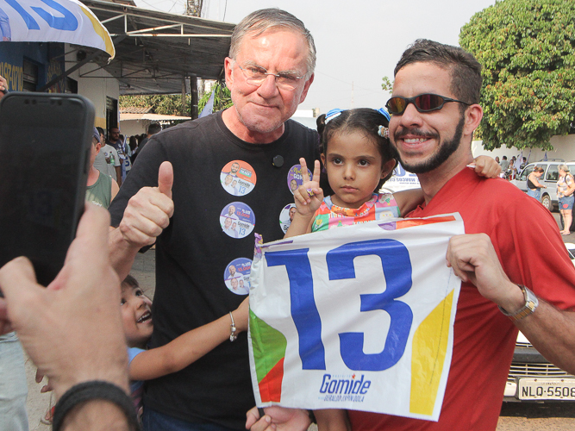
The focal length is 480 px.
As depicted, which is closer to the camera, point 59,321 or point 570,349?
point 59,321

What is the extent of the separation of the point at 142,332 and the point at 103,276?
166cm

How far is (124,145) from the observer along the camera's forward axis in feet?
52.7

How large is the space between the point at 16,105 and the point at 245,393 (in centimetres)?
161

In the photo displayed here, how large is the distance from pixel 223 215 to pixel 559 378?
351cm

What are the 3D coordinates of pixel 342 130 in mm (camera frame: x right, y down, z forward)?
(309, -476, 2682)

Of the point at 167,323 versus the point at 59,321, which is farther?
the point at 167,323

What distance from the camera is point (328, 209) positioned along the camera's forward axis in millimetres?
2722

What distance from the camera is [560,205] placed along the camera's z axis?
14961 millimetres

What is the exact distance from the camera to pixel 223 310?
2.17 meters

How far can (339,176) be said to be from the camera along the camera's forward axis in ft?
8.65

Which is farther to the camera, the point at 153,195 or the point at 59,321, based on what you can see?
the point at 153,195

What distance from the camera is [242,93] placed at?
225 centimetres

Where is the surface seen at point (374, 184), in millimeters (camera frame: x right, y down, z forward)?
(492, -173, 2701)

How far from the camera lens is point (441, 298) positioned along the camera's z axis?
1747mm

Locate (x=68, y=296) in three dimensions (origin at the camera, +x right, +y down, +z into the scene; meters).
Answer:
(-0.42, 0.16, 0.91)

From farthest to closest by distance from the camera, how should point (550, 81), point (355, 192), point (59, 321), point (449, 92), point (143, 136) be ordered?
point (550, 81) → point (143, 136) → point (355, 192) → point (449, 92) → point (59, 321)

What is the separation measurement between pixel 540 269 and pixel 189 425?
158cm

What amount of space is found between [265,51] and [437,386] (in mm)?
1585

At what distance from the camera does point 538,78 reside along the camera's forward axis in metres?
28.0

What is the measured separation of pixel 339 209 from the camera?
8.85ft

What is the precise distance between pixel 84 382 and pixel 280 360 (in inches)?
46.0

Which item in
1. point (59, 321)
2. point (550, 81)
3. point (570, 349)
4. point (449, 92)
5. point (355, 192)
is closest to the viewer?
point (59, 321)
